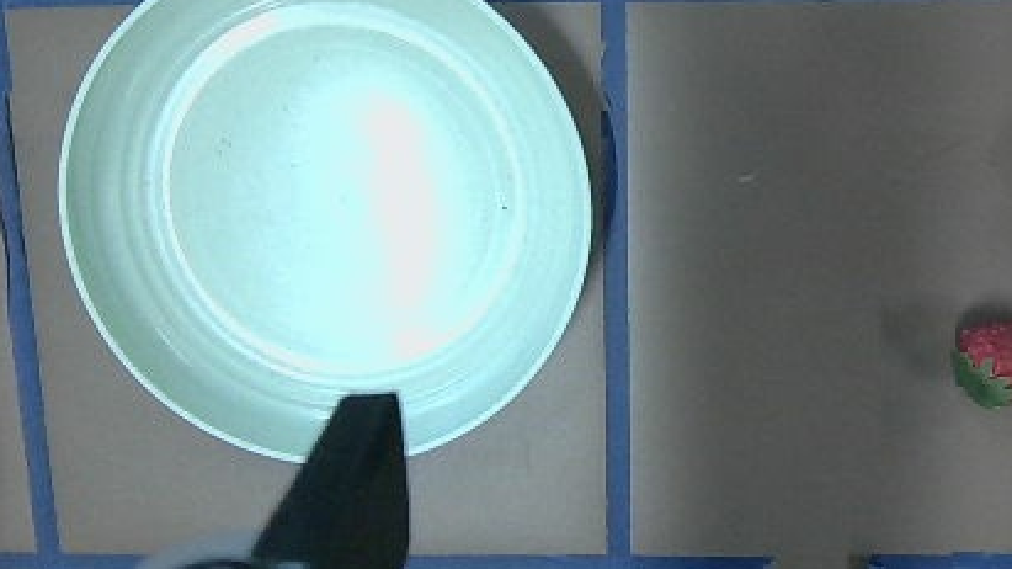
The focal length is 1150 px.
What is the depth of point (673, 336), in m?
0.454
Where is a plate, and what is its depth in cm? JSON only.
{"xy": [326, 185], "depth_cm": 44.0}
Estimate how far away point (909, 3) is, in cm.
42.8
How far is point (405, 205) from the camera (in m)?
0.441
